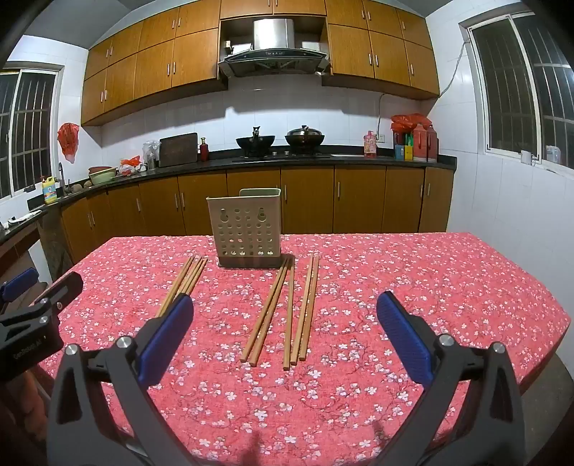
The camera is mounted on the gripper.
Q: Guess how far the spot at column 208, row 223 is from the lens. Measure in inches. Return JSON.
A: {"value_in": 62.4}
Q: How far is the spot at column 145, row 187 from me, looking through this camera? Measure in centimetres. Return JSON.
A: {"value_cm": 144.4}
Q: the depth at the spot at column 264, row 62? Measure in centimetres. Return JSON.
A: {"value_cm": 137.0}
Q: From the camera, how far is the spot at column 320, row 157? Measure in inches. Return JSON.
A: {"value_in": 61.4}
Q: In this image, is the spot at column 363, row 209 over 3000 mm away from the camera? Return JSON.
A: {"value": false}
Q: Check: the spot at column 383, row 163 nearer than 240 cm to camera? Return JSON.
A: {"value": true}
